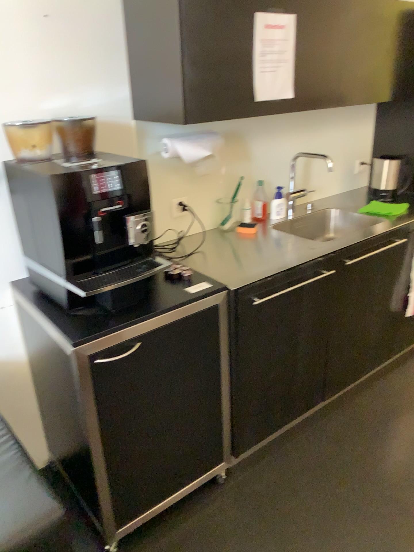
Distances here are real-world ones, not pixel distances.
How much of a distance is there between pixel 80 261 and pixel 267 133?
4.46ft

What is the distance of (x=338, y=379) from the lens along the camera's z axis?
2.32m

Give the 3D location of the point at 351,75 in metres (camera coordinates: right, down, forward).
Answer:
(0.66, -0.88, 2.07)

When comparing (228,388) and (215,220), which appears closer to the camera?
(228,388)

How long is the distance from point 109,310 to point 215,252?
0.67m

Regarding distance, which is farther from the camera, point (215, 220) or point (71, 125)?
point (215, 220)

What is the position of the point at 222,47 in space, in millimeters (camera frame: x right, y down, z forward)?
(56, -782, 1605)

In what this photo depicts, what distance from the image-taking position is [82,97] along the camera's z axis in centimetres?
170

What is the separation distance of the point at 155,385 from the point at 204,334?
0.81 feet

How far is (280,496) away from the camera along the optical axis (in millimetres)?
1851

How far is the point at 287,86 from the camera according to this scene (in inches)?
72.8

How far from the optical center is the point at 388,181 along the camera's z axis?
2.58 metres

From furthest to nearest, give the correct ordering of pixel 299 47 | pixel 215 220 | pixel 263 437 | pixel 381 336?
pixel 381 336, pixel 215 220, pixel 263 437, pixel 299 47

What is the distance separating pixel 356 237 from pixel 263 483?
114 centimetres

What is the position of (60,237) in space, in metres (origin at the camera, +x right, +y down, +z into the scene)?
(-0.44, -0.10, 1.37)

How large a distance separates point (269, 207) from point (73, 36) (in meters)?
1.24

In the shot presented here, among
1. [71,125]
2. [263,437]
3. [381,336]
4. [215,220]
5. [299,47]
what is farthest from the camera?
[381,336]

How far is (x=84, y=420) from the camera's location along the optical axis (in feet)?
4.73

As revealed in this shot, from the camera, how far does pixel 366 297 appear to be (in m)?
2.23

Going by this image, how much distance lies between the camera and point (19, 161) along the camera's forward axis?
149 centimetres

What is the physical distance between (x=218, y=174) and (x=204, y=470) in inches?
52.3

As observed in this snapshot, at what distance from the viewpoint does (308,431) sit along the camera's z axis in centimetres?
219

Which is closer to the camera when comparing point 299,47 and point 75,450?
point 75,450
